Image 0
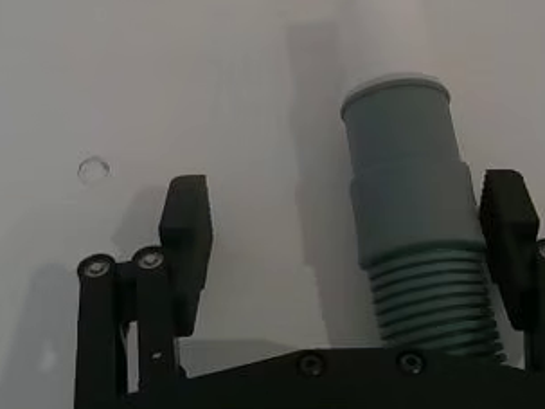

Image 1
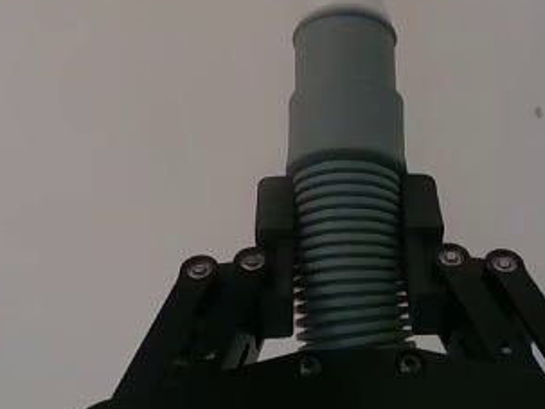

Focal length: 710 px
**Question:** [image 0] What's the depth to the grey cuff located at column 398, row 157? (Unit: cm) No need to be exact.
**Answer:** around 16 centimeters

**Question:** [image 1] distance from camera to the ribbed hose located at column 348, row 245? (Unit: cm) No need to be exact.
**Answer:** around 17 centimeters

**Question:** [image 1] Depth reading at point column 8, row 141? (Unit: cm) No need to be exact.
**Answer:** around 55 centimeters

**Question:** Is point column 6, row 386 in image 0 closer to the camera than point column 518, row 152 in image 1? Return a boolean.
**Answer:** true

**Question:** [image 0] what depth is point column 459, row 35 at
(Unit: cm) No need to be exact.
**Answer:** around 18 centimeters

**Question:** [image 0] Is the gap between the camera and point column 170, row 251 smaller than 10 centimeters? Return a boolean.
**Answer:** false

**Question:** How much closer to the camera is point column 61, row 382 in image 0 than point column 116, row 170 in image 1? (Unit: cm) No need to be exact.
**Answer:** 38 centimeters

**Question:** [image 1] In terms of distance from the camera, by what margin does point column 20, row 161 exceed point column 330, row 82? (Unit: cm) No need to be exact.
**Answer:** around 37 centimeters

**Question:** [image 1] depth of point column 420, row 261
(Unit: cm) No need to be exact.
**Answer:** around 16 centimeters

